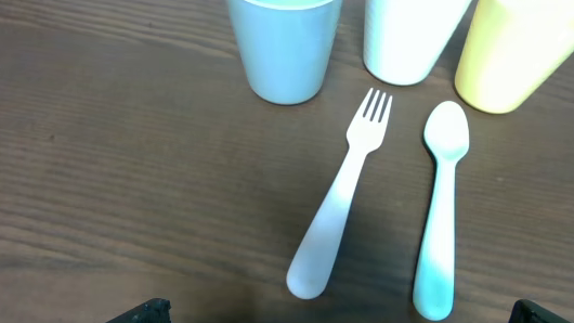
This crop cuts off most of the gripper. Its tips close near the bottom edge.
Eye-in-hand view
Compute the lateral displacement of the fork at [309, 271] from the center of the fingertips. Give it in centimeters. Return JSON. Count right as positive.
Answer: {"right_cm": -1.3}
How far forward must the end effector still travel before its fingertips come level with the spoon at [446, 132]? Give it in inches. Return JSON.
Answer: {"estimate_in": 7.0}
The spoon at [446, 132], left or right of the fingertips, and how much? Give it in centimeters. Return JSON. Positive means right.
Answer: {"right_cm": 8.1}
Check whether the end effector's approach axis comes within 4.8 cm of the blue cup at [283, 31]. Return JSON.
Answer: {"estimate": false}
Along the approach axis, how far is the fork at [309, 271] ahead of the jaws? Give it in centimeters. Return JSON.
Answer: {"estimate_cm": 8.5}
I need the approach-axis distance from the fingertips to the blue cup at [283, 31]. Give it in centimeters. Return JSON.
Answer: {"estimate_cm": 14.8}
